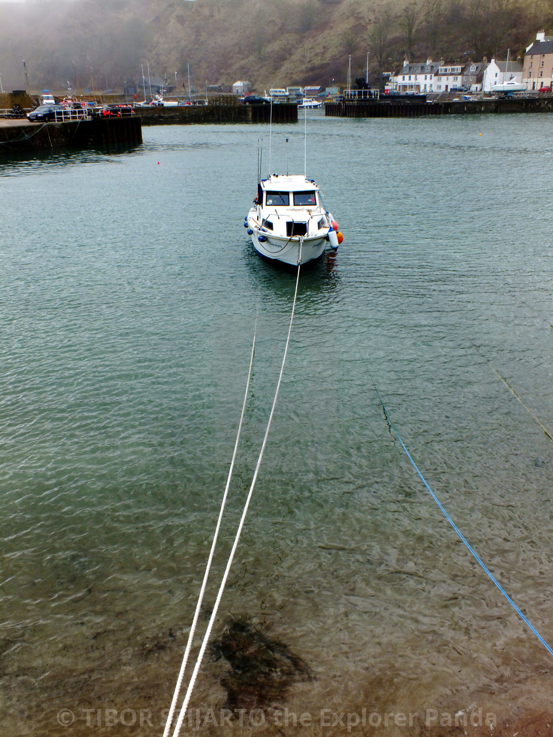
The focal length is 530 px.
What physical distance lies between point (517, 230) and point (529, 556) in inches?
1011

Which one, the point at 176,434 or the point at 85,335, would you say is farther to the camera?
the point at 85,335

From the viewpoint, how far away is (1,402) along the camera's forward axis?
14633mm

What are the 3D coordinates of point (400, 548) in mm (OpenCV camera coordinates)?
(2267, 3290, 9727)

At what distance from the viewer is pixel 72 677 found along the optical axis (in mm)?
7473

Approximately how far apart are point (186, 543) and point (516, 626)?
5.67 m

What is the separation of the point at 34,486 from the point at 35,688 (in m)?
4.94

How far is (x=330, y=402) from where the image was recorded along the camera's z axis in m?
14.6

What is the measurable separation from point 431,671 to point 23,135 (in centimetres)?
7791

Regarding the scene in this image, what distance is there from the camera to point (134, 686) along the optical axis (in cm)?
728

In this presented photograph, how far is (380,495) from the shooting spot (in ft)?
36.6

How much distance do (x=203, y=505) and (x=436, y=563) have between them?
463 cm

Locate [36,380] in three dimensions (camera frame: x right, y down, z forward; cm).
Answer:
(-709, 37, 1577)

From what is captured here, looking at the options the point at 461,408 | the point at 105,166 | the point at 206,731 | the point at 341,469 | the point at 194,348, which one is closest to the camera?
the point at 206,731

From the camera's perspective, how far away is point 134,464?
1214 centimetres

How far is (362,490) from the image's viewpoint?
1130 cm

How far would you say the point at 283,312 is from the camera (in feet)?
68.0

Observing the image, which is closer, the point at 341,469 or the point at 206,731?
the point at 206,731

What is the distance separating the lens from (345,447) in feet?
41.8

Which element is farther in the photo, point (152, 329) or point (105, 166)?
point (105, 166)

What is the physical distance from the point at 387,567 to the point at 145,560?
4.29 meters

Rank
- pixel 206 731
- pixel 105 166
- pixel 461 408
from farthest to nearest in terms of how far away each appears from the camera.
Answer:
pixel 105 166 → pixel 461 408 → pixel 206 731

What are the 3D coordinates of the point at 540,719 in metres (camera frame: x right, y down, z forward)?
(3.33, 4.44, 6.73)
